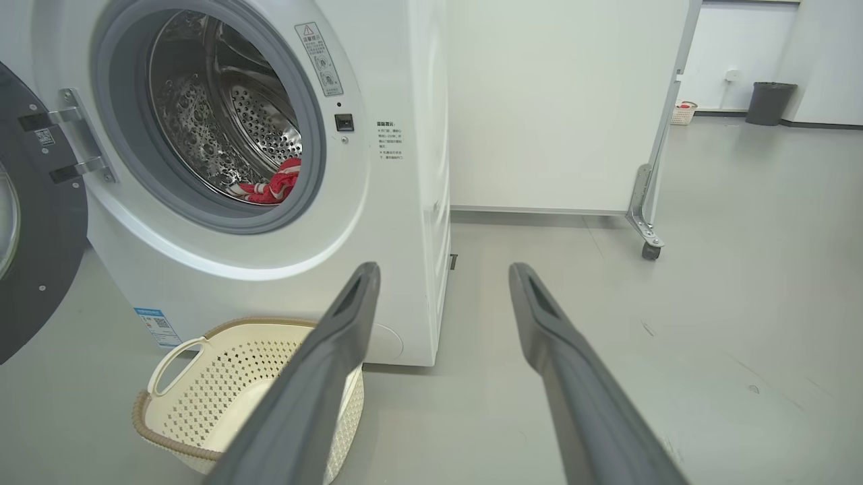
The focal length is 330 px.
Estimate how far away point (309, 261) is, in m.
0.540
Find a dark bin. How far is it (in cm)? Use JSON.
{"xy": [771, 95], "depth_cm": 244.7}
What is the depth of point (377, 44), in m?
0.363
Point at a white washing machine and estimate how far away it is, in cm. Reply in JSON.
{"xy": [193, 89], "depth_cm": 71.8}
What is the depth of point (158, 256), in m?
0.552
